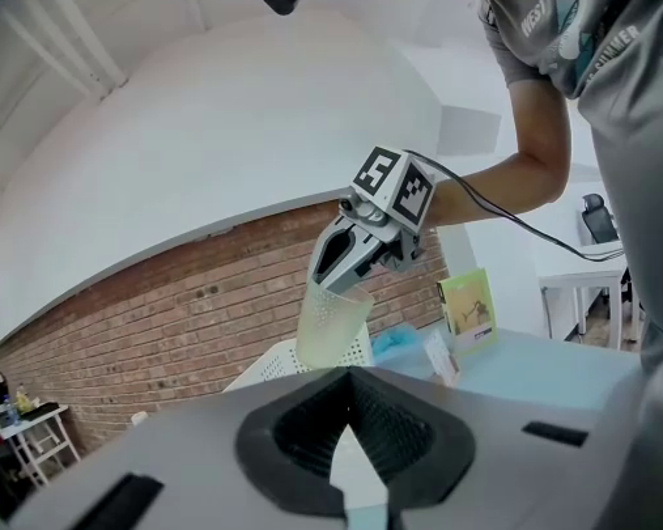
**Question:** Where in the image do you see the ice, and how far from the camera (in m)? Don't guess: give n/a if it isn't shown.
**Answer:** n/a

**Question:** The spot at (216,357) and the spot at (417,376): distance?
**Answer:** 0.801m

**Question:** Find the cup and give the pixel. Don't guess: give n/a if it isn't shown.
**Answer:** (334,323)

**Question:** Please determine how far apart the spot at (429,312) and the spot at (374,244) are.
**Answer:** 0.785m

